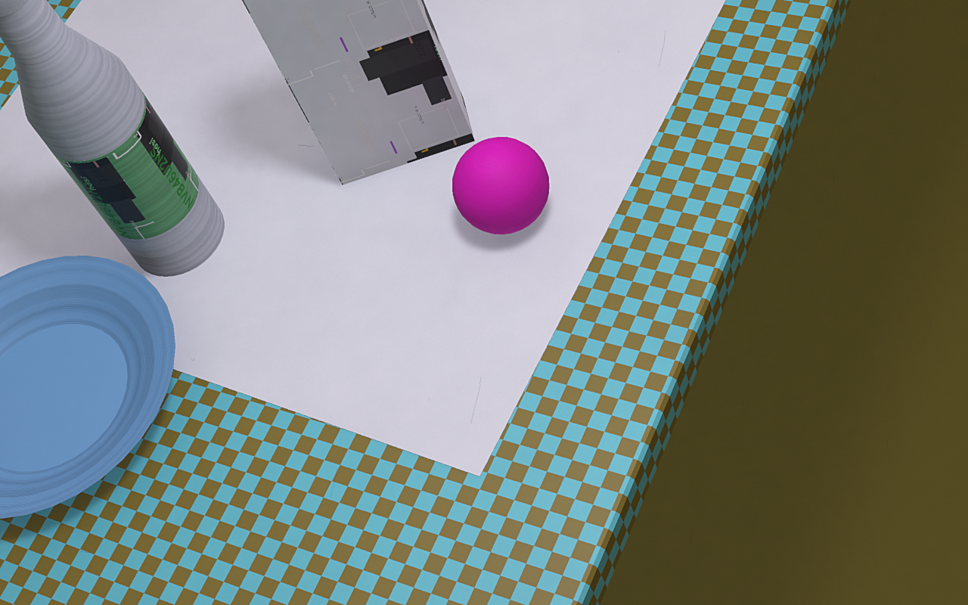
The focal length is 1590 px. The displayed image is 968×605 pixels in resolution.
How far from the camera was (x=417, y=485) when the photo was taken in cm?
83.7

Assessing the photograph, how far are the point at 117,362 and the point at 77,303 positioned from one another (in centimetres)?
5.2

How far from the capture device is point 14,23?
798mm

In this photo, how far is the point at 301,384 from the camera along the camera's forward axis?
891 mm

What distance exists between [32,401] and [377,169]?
0.802ft

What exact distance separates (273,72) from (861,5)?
3.776 ft

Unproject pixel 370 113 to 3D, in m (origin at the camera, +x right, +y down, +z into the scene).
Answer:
(-0.065, -0.109, 0.917)

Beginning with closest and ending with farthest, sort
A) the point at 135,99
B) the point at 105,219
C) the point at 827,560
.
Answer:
1. the point at 135,99
2. the point at 105,219
3. the point at 827,560

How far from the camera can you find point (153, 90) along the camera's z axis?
3.443 feet

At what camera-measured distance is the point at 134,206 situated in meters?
0.901

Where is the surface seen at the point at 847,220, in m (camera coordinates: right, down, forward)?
(0.416, -0.094, 1.817)

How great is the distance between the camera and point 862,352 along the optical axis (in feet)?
5.646

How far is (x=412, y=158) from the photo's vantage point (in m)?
0.955

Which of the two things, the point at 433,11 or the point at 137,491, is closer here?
the point at 137,491

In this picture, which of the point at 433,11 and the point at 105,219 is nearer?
the point at 105,219

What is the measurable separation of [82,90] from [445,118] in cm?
21.2

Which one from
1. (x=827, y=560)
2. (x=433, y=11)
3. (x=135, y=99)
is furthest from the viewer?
(x=827, y=560)

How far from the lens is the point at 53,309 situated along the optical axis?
3.138ft

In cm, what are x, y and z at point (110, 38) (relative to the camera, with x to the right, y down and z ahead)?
(-25.6, -18.1, 108.8)

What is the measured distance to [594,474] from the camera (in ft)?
2.671

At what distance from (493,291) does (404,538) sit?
153mm

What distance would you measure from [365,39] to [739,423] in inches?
37.34

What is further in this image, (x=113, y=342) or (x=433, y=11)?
(x=433, y=11)
